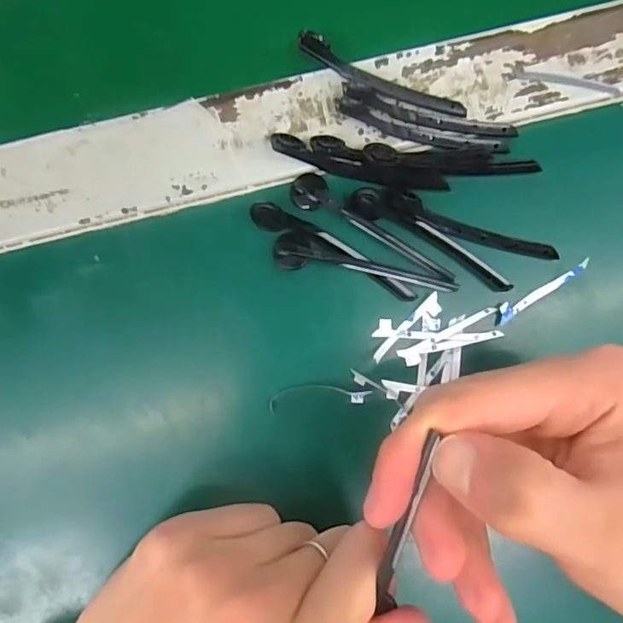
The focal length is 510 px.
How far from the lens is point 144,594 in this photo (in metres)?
0.17

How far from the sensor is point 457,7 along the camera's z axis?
0.98 metres

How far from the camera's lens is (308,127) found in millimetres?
209

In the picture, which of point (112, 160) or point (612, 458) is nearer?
point (612, 458)

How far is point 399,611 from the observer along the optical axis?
6.42 inches

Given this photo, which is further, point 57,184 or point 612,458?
point 57,184

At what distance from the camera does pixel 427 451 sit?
0.15 m

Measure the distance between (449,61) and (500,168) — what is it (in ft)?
0.16

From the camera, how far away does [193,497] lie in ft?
0.70

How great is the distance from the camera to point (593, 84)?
0.21 meters

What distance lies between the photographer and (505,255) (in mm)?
211

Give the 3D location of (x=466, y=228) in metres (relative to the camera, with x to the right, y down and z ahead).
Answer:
(0.063, -0.034, 0.210)

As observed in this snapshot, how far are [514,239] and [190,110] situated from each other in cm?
14.2

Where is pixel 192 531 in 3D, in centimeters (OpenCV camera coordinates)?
(-4.0, 7.3, 17.1)

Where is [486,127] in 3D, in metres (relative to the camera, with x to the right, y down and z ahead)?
(0.072, -0.075, 0.210)

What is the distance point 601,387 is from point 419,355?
0.233 feet

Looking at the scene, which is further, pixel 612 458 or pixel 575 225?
pixel 575 225

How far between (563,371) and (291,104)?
143mm

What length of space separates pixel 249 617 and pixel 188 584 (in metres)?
0.02

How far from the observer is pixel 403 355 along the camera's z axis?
20.8 centimetres

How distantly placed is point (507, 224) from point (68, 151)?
17.9cm
